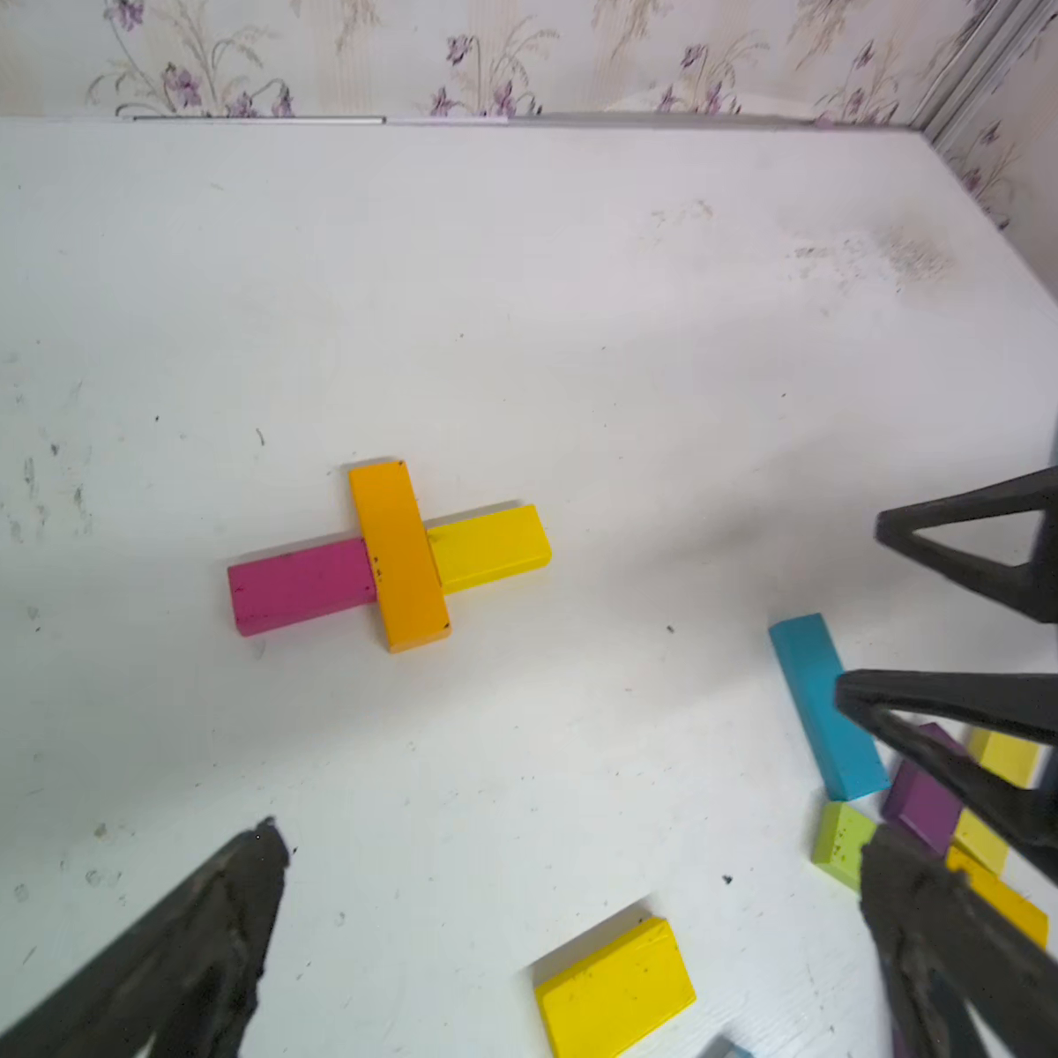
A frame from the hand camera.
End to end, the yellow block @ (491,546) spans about 2 inches.
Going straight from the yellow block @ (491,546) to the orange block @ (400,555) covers 2 inches.
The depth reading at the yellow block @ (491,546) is 12 inches.
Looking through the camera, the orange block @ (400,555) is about 12 inches away.
